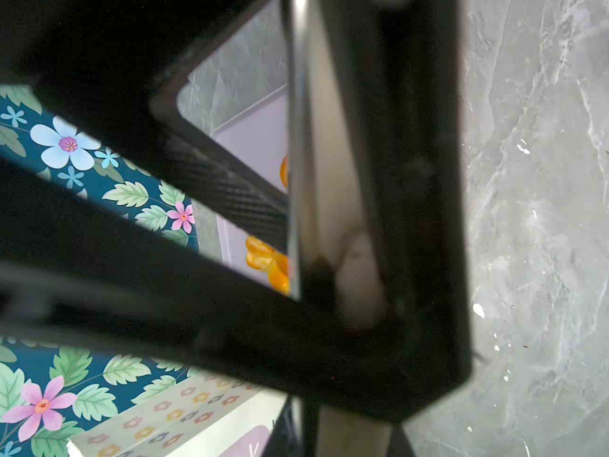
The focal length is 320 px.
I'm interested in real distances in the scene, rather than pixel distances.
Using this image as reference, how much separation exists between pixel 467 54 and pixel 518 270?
0.645ft

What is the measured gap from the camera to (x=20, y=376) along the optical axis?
493mm

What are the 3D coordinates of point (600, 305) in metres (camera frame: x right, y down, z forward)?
(0.241, 0.058, 0.230)

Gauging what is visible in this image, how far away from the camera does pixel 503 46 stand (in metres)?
0.26

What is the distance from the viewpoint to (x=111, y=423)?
276 mm

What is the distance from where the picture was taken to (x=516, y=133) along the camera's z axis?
260 millimetres

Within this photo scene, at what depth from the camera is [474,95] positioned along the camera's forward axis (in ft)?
0.92

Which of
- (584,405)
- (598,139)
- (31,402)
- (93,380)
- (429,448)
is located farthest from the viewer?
(93,380)

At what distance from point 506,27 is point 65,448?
750 millimetres

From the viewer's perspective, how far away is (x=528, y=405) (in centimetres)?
27.4

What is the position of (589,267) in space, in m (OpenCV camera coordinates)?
(0.234, 0.030, 0.233)

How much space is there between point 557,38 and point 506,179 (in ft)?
0.37

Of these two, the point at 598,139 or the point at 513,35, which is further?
the point at 513,35

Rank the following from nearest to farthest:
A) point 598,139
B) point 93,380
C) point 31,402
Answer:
point 598,139, point 31,402, point 93,380

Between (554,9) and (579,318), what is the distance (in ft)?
0.79

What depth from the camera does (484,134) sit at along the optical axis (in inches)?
10.94

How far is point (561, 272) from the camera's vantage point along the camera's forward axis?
246mm

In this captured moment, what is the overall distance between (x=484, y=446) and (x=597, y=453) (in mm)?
95

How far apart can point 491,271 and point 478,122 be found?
5.28 inches

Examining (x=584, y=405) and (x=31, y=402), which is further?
(x=31, y=402)

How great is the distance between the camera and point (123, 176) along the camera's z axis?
2.020 feet

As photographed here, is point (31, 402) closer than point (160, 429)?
No

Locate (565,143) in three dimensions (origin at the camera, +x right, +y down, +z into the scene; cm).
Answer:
(21.6, -6.6, 23.6)
